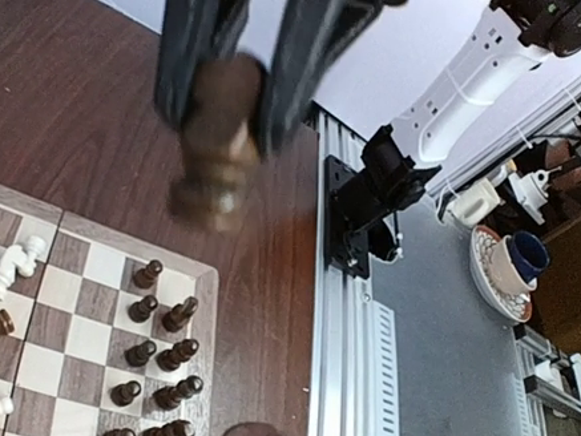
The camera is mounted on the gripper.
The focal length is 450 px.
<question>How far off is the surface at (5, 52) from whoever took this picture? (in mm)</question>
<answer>390</answer>
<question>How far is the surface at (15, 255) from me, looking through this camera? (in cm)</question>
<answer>25.3</answer>
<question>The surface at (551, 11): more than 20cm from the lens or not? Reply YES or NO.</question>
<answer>YES</answer>
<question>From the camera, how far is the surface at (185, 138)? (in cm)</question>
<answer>9.0</answer>
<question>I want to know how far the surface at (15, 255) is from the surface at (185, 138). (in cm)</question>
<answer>23.0</answer>
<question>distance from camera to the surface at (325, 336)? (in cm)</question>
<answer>45.9</answer>
